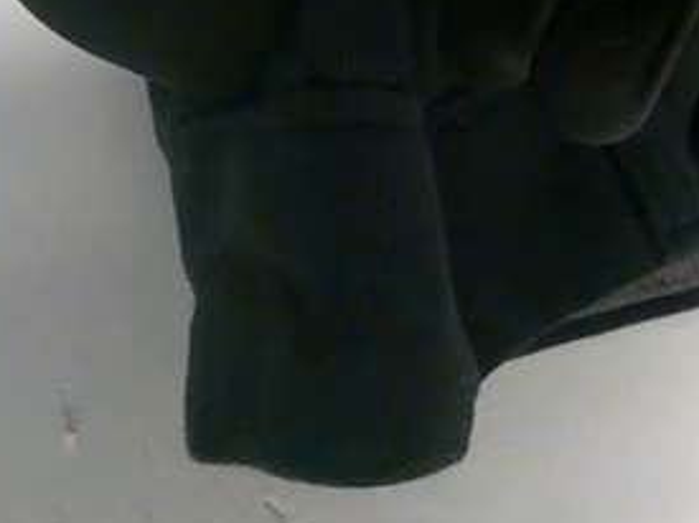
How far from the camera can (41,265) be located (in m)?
0.28

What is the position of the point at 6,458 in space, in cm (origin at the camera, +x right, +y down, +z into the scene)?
(-8.9, 5.1, 27.9)

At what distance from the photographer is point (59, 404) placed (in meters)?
0.28

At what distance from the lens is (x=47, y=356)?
0.917ft

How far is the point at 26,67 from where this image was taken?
10.97 inches

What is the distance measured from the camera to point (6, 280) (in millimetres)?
278

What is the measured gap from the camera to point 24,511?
279mm

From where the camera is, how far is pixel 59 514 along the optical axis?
0.28 meters

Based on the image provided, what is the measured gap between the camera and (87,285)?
281mm

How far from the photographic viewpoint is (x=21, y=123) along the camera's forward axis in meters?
0.28

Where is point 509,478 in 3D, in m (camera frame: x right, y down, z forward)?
(0.047, 0.063, 0.296)

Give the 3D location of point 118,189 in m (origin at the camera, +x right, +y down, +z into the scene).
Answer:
(-0.063, -0.020, 0.282)
